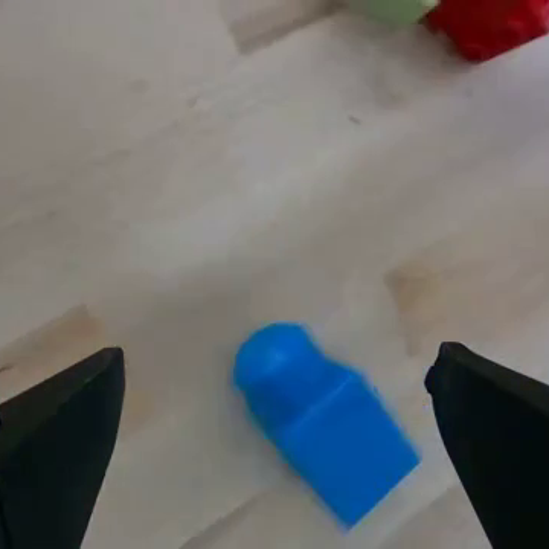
[request] After a horizontal mirror of the image, is the blue block @ 321,414 found to the right or left of the red block @ 490,25?
1: right
2: left
[reply] 1
[request] If I'm facing the camera, should I look to my right or left of the blue block @ 321,414 to find the red block @ 490,25?
1: left
2: right
[reply] 1
[request] If you cropped rows off the top of the photo one at a time, which of the red block @ 490,25 or the blue block @ 321,414 would disappear first?
1: the blue block
2: the red block
[reply] 2
